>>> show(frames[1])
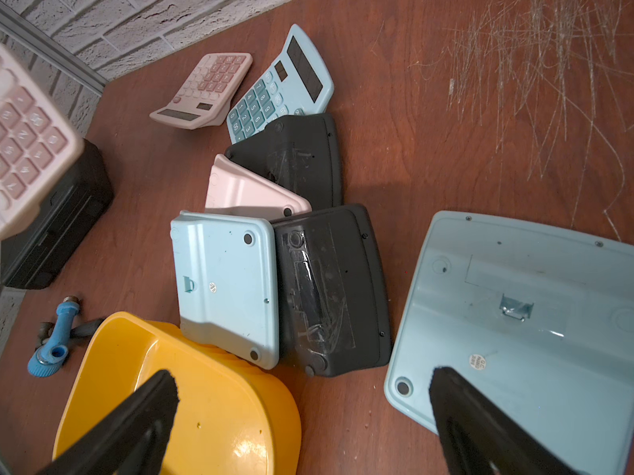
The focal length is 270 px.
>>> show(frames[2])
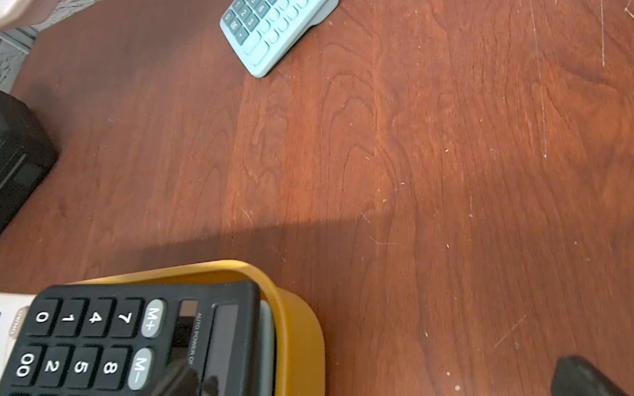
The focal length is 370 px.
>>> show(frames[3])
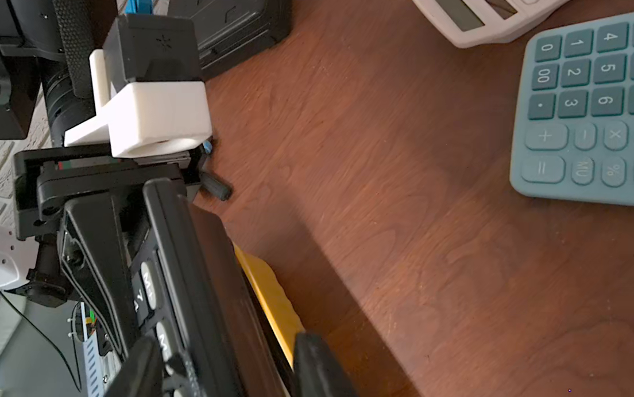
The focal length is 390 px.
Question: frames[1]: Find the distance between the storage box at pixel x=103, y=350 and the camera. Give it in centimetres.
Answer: 27.4 cm

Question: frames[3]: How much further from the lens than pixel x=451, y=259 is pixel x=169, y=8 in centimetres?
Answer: 26.5 cm

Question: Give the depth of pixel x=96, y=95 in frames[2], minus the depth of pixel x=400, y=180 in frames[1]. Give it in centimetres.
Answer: 29.3 cm

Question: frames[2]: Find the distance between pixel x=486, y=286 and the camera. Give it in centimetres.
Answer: 20.9 cm

